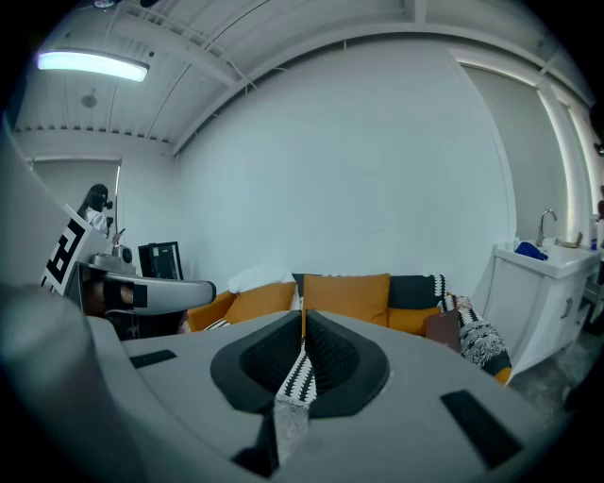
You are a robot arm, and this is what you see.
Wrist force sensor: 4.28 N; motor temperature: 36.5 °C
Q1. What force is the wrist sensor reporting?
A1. The wrist force sensor reads 4.28 N.

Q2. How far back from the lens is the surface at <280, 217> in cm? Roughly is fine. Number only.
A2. 112

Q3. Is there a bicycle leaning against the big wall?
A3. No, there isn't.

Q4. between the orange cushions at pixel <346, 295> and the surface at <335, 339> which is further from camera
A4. orange cushions at pixel <346, 295>

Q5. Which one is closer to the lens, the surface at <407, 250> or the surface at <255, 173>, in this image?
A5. surface at <407, 250>

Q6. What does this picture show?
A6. A wide fisheye view past a grey gripper shows a room with a pale wall, a couch with orange and patterned cushions, and a white sink cabinet on the right.

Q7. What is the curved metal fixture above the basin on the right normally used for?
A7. It is a faucet, used for running water into the sink.

